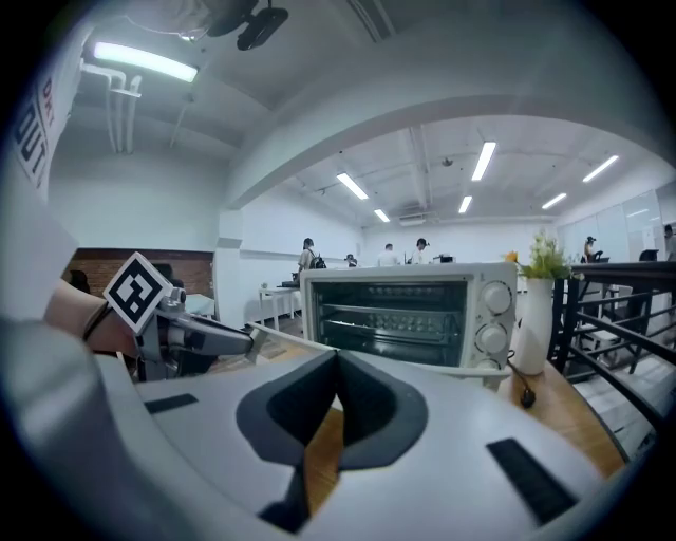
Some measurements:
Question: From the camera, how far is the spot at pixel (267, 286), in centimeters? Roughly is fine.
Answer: 315 cm.

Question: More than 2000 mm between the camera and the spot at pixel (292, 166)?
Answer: Nope.

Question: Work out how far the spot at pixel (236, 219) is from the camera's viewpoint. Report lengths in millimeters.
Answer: 2304 mm.

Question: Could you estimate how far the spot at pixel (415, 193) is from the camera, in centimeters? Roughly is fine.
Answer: 473 cm.

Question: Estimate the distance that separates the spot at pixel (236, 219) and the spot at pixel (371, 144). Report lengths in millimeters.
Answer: 2899 mm.

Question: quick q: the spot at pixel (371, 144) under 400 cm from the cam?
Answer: Yep.

